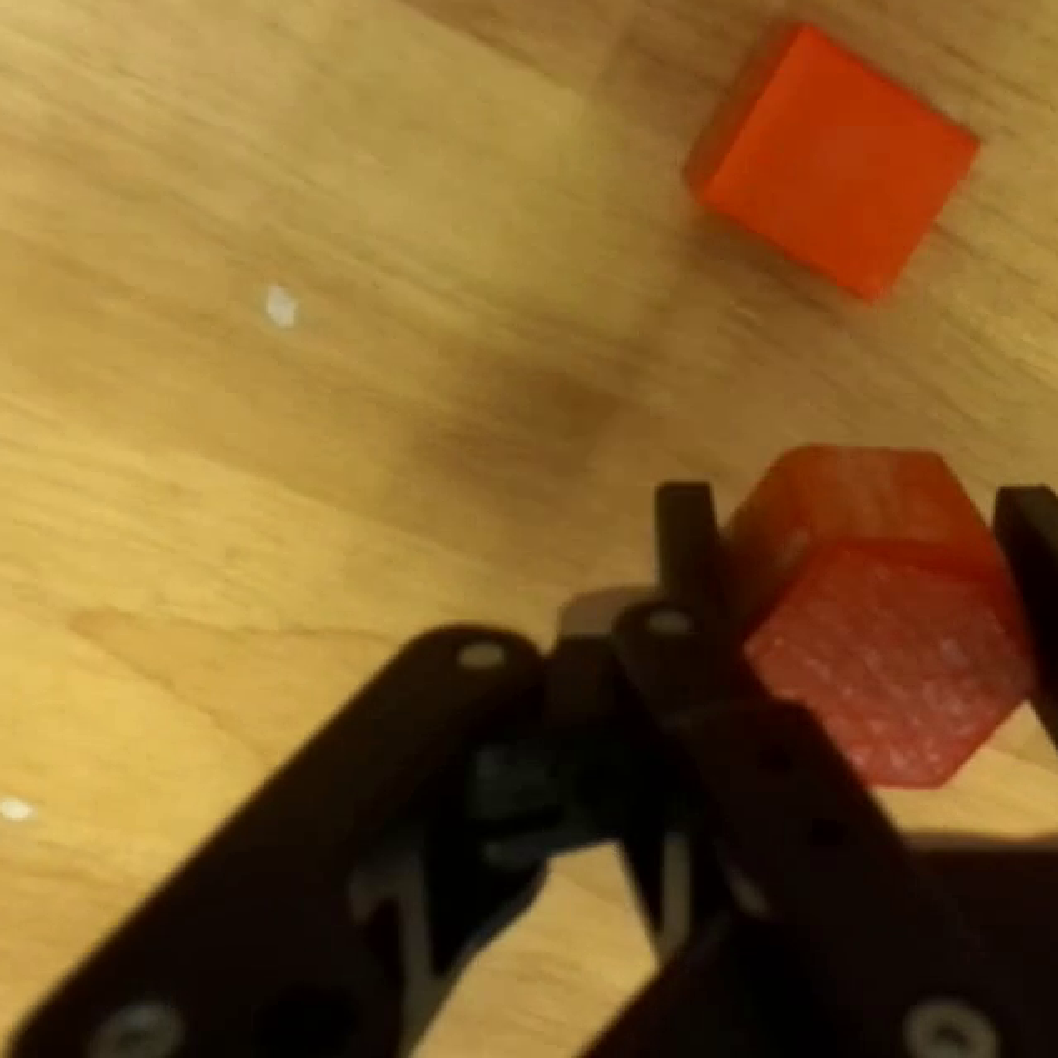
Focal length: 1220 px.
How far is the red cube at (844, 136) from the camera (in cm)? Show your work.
Real size ≈ 2.8 cm
Edges: (772, 247), (886, 73)
Apparent size = √((886 − 772)² + (247 − 73)²) = 208 px
Depth = focal length × real size / apparent size = 1220 × 2.8 / 208 = 16.4 cm
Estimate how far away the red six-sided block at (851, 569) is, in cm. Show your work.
Real size ≈ 4.2 cm
Edges: (759, 480), (1006, 720)
Apparent size = √((1006 − 759)² + (720 − 480)²) = 344 px
Depth = focal length × real size / apparent size = 1220 × 4.2 / 344 = 14.9 cm
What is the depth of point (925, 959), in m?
0.073
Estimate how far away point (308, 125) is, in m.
0.176
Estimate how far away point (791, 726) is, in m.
0.101
